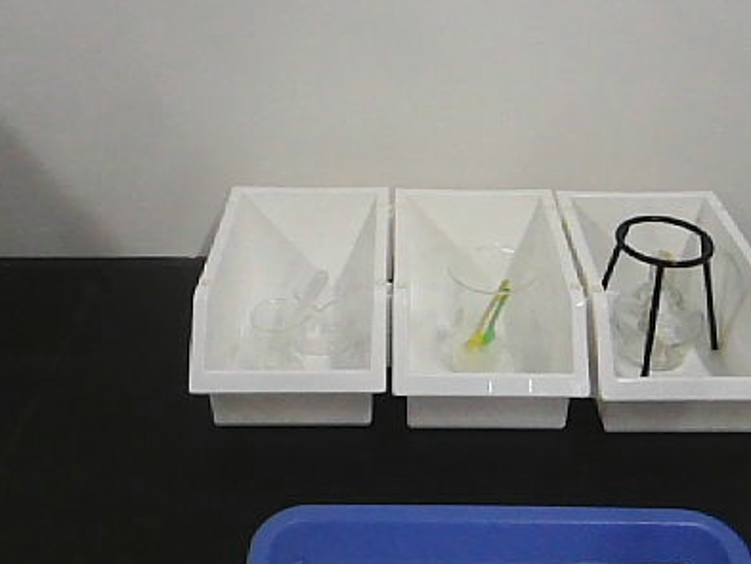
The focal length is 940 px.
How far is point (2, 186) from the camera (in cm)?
98.9
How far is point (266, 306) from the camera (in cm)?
92.9
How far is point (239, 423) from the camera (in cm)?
77.2
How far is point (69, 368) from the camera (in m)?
0.85
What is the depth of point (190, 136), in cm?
95.6
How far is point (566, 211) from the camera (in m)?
0.89
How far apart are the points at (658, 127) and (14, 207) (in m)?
0.68
